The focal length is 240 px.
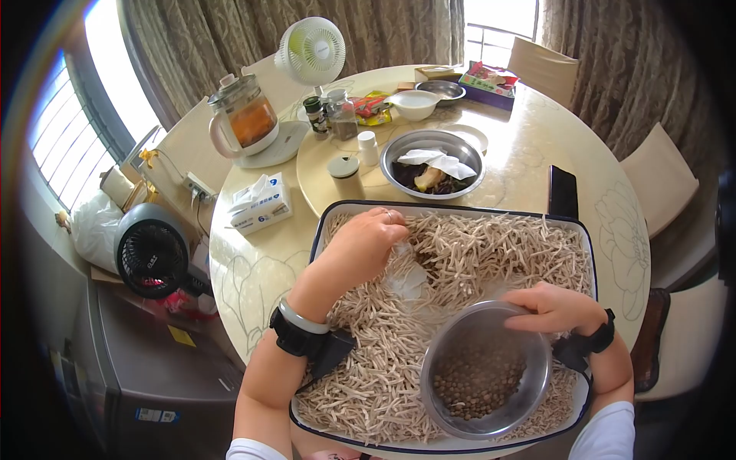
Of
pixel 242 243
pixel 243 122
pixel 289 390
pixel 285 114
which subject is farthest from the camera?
pixel 285 114

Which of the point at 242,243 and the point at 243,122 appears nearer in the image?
the point at 242,243

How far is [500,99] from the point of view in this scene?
0.527m

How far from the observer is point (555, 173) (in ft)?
1.267

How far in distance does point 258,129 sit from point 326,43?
0.987 feet

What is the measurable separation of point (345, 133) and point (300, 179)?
0.148 meters

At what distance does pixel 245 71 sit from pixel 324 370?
125.8cm

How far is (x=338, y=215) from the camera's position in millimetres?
373

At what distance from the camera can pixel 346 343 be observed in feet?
0.826

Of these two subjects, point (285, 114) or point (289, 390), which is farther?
point (285, 114)

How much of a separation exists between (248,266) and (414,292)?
32.2 centimetres

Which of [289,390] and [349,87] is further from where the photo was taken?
[349,87]

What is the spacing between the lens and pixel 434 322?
0.291m

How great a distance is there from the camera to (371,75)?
0.826m

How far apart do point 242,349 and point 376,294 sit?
0.870 feet

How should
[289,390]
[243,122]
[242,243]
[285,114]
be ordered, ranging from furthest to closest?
[285,114] > [243,122] > [242,243] > [289,390]

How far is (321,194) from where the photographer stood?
440 millimetres

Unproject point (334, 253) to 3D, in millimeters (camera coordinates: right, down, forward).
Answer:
(-47, 30, 258)

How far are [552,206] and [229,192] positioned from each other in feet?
2.508

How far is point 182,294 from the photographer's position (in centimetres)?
81.0

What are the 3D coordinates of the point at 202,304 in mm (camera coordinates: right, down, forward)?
(-894, 398, 910)

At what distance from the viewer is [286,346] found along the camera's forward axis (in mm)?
229

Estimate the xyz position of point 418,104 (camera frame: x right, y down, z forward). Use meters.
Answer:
(0.097, -0.284, 0.490)
